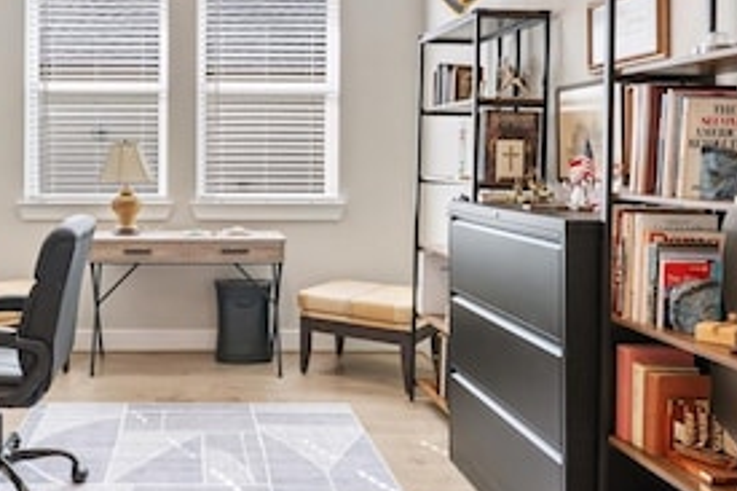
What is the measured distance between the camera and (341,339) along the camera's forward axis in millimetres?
4866

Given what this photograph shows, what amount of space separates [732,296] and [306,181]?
9.94 feet

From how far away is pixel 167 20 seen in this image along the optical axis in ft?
15.9

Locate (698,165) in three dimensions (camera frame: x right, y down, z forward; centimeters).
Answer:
(78, -21, 222)

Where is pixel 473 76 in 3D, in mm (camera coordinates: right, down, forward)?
(455, -789, 3851)

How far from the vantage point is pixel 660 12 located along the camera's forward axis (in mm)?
2775

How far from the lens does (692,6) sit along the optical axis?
266cm

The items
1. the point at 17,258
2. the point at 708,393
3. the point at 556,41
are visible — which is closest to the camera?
the point at 708,393

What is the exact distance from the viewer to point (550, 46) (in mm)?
3651

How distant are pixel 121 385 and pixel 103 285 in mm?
875

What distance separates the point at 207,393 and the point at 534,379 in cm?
203

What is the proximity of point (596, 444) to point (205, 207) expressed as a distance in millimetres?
3067

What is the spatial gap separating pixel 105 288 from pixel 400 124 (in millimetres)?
2148

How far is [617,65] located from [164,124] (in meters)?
3.05

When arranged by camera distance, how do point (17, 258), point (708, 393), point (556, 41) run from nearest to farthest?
point (708, 393) → point (556, 41) → point (17, 258)

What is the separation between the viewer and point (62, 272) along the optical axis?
8.28 feet

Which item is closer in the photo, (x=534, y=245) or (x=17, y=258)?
(x=534, y=245)

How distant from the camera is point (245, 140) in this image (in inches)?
200

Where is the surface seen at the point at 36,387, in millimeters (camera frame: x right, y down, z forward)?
(-1125, 490, 2616)

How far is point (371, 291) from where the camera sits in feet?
15.8

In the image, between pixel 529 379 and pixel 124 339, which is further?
pixel 124 339

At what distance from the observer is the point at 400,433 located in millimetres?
3861

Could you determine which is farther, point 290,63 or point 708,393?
point 290,63
